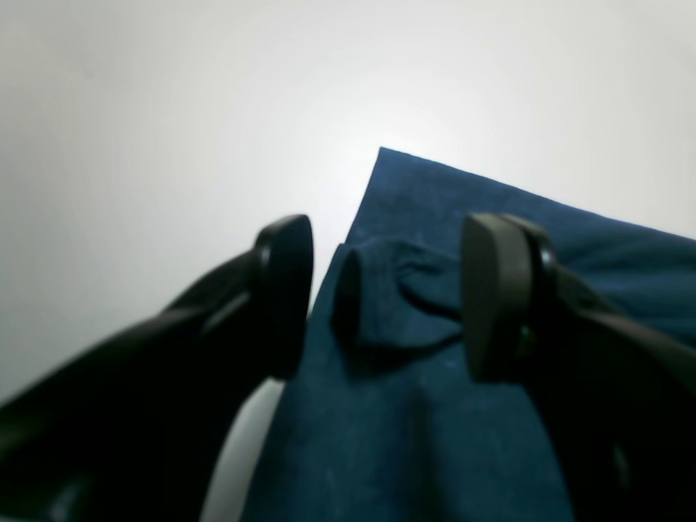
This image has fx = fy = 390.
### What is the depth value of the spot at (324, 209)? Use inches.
About 8.6 in.

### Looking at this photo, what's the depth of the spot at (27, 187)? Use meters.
It's roughly 0.217 m from the lens.

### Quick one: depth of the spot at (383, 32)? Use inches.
It's roughly 9.4 in from the lens.

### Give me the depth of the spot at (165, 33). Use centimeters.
I'd say 23.4 cm.

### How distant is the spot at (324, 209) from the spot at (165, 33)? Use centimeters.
roughly 13.5 cm

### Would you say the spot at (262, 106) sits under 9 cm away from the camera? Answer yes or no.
no

